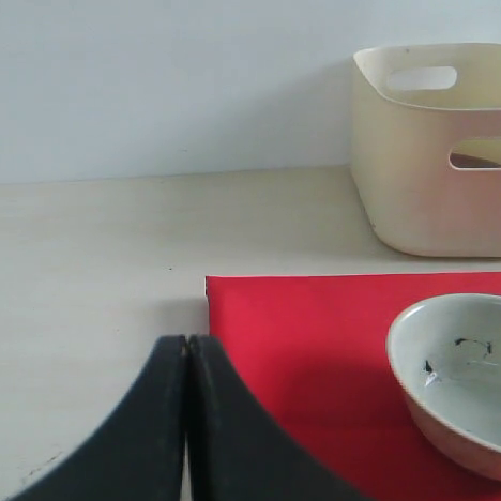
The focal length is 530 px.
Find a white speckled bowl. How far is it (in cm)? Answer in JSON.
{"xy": [467, 375], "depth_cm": 34.0}
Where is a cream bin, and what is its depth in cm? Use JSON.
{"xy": [435, 161], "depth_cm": 42.5}
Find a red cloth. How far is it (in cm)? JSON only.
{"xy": [295, 343], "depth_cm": 37.9}
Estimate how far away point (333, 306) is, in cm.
41.0
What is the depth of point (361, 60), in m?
0.57
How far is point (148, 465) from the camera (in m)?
0.07
